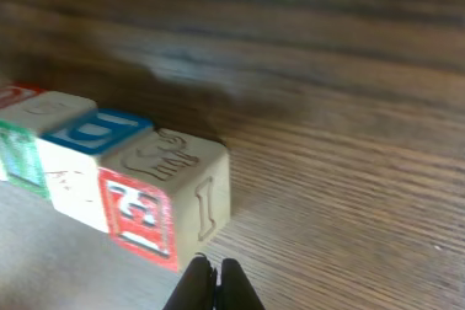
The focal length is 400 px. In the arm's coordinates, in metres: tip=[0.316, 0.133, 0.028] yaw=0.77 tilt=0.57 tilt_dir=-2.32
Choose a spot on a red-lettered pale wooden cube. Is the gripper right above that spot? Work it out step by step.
Red-lettered pale wooden cube: pixel (165, 176)
Going straight down, the gripper lands at: (279, 198)
Offset right in the picture ≈ -0.024 m
Offset up in the picture ≈ 0.014 m
Picture right, in the arm's axes = (cos(yaw), sin(yaw)) = (cos(0.77), sin(0.77)) = (0.718, 0.696)
Picture up, in the arm's axes = (-sin(yaw), cos(yaw)) = (-0.696, 0.718)
Move = offset right × picture right + offset up × picture up = -0.024 × (0.718, 0.696) + 0.014 × (-0.696, 0.718) = (-0.027, -0.007) m
New position = tip + move = (0.316, 0.133) + (-0.027, -0.007) = (0.289, 0.126) m
Length of the move = √((-0.027)² + (-0.007)²) = 0.028 m
Lined up (within 0.02 m)? 0.028 ≥ 0.02, so no
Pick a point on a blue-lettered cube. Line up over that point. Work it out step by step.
Blue-lettered cube: pixel (102, 132)
Going straight down, the gripper lands at: (279, 198)
Offset right in the picture ≈ -0.057 m
Offset up in the picture ≈ 0.015 m
Picture right, in the arm's axes = (cos(yaw), sin(yaw)) = (cos(0.77), sin(0.77)) = (0.718, 0.696)
Picture up, in the arm's axes = (-sin(yaw), cos(yaw)) = (-0.696, 0.718)
Move = offset right × picture right + offset up × picture up = -0.057 × (0.718, 0.696) + 0.015 × (-0.696, 0.718) = (-0.051, -0.029) m
New position = tip + move = (0.316, 0.133) + (-0.051, -0.029) = (0.265, 0.104) m
Length of the move = √((-0.051)² + (-0.029)²) = 0.059 m
Lined up to begin with (within 0.02 m)? 0.059 ≥ 0.02, so no
